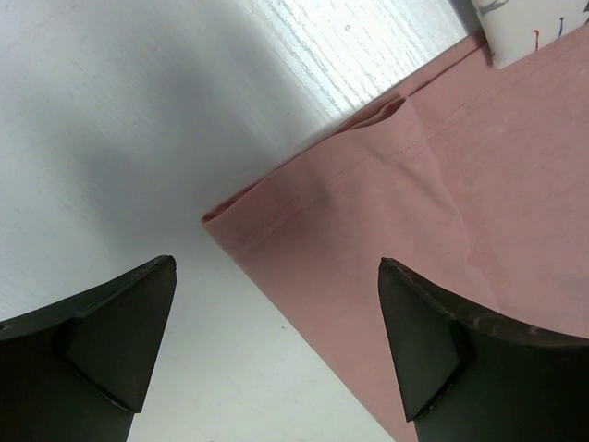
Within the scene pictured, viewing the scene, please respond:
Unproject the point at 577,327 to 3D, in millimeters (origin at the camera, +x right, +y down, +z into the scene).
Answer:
(199, 75, 256)

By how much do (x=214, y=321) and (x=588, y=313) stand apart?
0.254 meters

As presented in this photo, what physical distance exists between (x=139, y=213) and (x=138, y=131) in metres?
0.044

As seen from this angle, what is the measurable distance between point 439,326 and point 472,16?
0.148 m

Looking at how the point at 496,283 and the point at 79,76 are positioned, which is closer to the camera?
the point at 79,76

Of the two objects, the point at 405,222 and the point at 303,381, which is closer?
the point at 405,222

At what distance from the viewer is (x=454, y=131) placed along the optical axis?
0.608 ft

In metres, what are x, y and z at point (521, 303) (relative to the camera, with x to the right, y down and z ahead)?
(0.151, 0.055, 0.241)

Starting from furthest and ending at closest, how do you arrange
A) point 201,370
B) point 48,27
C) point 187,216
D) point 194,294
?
1. point 201,370
2. point 194,294
3. point 187,216
4. point 48,27

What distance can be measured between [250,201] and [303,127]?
0.048 m

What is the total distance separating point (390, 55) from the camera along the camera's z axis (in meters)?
0.169

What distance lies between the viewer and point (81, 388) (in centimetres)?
8.3

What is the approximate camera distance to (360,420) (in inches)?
11.22

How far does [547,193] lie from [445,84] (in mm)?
93

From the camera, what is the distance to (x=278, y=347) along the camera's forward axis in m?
0.245

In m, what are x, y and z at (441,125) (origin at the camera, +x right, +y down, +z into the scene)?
(0.074, -0.048, 0.183)

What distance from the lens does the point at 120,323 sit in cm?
10.2

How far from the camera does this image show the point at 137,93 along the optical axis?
6.61 inches

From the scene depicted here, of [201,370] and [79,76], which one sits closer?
[79,76]

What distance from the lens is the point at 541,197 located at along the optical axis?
0.681 feet

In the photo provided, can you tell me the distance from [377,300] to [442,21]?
6.16 inches

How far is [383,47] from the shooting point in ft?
0.548

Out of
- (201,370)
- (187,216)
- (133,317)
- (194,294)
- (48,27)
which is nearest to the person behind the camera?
(133,317)
